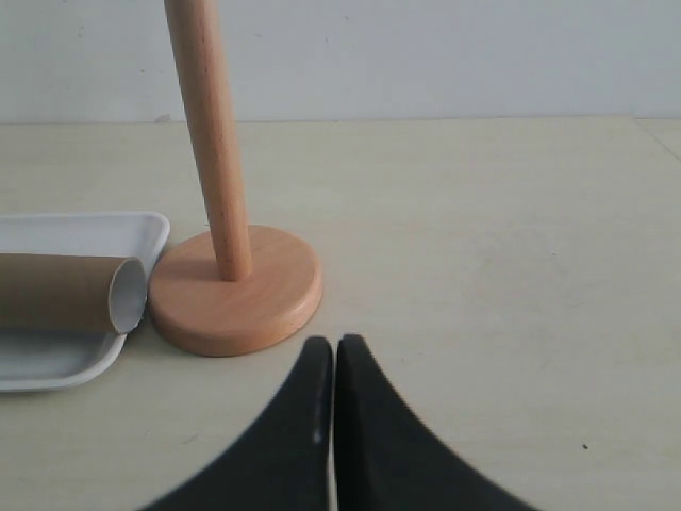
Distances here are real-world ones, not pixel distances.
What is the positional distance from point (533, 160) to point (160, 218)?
1.286ft

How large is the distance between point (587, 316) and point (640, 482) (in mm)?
125

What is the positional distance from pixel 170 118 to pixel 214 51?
425 millimetres

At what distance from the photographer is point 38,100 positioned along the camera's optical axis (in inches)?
25.94

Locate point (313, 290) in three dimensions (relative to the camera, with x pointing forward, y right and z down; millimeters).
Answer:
(375, -18, 41)

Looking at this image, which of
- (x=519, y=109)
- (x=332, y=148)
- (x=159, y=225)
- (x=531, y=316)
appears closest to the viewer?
(x=531, y=316)

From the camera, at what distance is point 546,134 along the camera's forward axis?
2.062 ft

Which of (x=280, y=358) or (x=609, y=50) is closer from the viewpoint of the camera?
(x=280, y=358)

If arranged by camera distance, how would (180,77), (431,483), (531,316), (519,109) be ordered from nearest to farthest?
1. (431,483)
2. (180,77)
3. (531,316)
4. (519,109)

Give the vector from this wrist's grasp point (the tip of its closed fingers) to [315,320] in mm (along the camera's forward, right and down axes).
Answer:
(255, -16, 31)

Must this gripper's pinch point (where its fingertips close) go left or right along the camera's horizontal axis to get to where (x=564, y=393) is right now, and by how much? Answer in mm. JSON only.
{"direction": "right", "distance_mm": 137}

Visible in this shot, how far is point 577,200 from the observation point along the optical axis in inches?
19.79

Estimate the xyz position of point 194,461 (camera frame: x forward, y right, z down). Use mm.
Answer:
(288, -79, 124)

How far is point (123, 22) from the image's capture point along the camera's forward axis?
1.971 feet

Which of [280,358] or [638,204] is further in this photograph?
[638,204]

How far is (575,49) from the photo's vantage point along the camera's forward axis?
2.014ft

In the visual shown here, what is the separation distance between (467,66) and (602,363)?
403mm

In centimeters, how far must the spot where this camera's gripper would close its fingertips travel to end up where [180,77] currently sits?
22.1

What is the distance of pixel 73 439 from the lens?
0.30m

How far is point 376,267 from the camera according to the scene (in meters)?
0.42

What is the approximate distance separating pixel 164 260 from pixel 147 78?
12.98 inches

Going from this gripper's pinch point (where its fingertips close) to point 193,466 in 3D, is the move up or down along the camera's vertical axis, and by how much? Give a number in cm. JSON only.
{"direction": "down", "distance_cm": 9.4}

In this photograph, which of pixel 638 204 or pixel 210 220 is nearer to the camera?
pixel 210 220

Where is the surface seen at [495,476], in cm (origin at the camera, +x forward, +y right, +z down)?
(27.8, 8.2, 12.8)

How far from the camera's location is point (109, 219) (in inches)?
18.79

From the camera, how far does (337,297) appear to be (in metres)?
0.40
